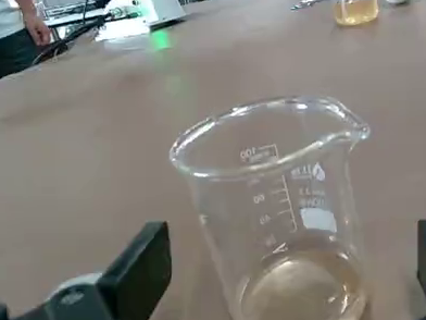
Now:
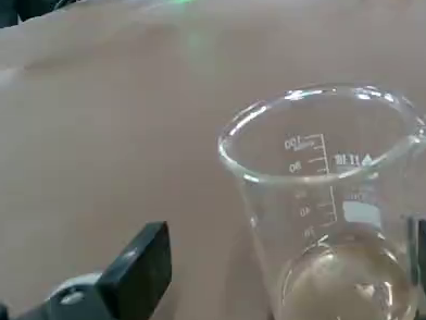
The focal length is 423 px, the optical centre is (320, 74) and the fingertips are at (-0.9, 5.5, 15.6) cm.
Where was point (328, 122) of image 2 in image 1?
[278, 133]
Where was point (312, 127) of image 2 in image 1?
[263, 140]
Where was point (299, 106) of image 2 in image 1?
[247, 121]
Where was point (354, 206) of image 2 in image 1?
[312, 212]
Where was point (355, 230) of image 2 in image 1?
[314, 236]
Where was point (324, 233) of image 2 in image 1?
[284, 240]
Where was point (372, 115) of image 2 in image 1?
[313, 123]
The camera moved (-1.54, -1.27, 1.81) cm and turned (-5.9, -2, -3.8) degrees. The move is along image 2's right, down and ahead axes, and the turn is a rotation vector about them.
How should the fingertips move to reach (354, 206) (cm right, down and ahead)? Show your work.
In image 1: (312, 212)
Lens distortion: small
Corrected for the turn = (312, 212) rotated by (5.9, 2, 3.8) degrees = (319, 165)
Parallax in y = 165 - 206 = -41 px
Pixels from centre = 165 - 74 = 91 px
Depth = (focal length × move down - pixels from centre × move ahead) / parallax = (423 × (-1.27) - 91 × 1.81) / (-41) = (-537.21 - 164.71) / (-41) = -701.92 / (-41) = 17.1 cm
Right of the camera = (x - centre x) × depth / focal length = (354 - 320) × 17.1 / 423 = 1.4 cm
Down from the camera = (y - centre y) × depth / focal length = (206 - 74) × 17.1 / 423 = 5.3 cm
Offset = (right, down, depth) - fingertips = (1.4, 5.3, 17.1) - (-0.9, 5.5, 15.6) = (2.3, -0.2, 1.5) cm
If I closed now, would that point be between the fingertips? no
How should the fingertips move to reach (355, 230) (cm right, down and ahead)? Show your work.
In image 1: (314, 236)
Lens distortion: small
Corrected for the turn = (314, 236) rotated by (5.9, 2, 3.8) degrees = (320, 188)
Parallax in y = 188 - 230 = -42 px
Pixels from centre = 188 - 74 = 114 px
Depth = (focal length × move down - pixels from centre × move ahead) / parallax = (423 × (-1.27) - 114 × 1.81) / (-42) = (-537.21 - 206.34) / (-42) = -743.55 / (-42) = 17.7 cm
Right of the camera = (x - centre x) × depth / focal length = (355 - 320) × 17.7 / 423 = 1.5 cm
Down from the camera = (y - centre y) × depth / focal length = (230 - 74) × 17.7 / 423 = 6.5 cm
Offset = (right, down, depth) - fingertips = (1.5, 6.5, 17.7) - (-0.9, 5.5, 15.6) = (2.4, 1.0, 2.1) cm
If I closed now, would that point be between the fingertips? no
